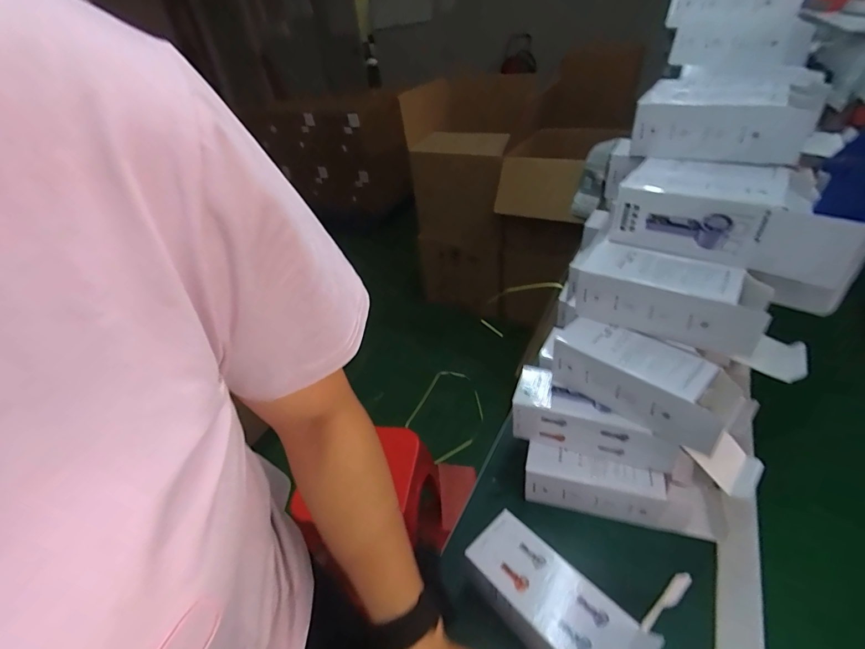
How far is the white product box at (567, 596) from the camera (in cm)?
42.2
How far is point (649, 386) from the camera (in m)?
0.450
